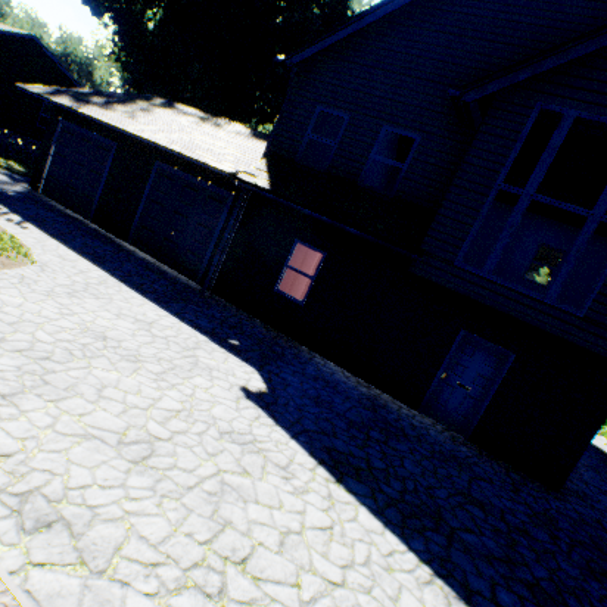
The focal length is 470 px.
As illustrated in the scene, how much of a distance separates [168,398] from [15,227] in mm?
8170

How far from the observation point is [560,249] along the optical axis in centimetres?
1976

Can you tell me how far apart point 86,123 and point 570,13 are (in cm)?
1503

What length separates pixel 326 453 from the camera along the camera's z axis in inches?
287

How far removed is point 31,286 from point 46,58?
1046 inches

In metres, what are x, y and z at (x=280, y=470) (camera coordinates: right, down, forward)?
(-0.33, 2.21, 6.16)

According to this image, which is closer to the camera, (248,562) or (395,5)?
(248,562)

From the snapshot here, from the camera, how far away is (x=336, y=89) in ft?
42.4

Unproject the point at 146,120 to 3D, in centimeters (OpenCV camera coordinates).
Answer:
(-565, -651, 1638)

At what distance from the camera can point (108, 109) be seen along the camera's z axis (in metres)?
16.4

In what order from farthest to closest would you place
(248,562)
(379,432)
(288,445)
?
(379,432) → (288,445) → (248,562)

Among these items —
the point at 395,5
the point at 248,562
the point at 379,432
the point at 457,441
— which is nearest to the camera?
the point at 248,562

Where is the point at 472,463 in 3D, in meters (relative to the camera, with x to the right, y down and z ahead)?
(3.36, 3.26, 9.95)

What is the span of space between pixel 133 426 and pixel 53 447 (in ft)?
3.64

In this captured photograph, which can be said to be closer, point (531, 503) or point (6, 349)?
point (6, 349)

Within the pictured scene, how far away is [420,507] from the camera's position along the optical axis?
701 cm

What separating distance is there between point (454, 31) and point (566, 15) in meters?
2.24

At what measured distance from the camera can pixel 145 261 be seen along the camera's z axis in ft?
47.4

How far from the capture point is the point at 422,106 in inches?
472

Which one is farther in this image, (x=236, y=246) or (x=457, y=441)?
(x=236, y=246)

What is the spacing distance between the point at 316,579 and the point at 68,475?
258 centimetres

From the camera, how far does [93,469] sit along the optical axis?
4.50 metres

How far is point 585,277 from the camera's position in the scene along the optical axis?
19.3 m
